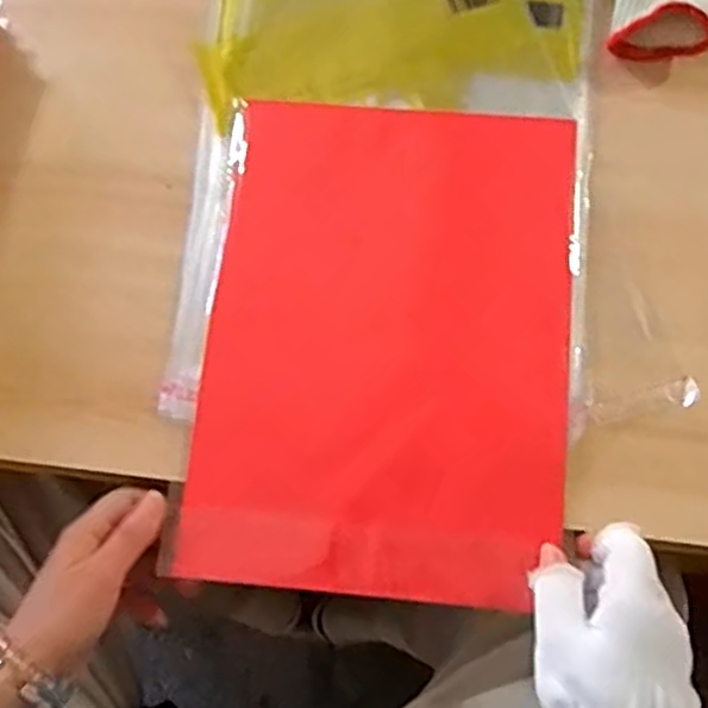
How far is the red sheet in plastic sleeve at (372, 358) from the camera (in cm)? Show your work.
Opposite edges: (372, 106), (372, 598)
True span: about 28.5 cm
Apparent span = 598 - 106 = 492 px
Focal length: about 840 px
Depth = focal length * true span / apparent span = 840 * 28.5 / 492 = 48.7 cm
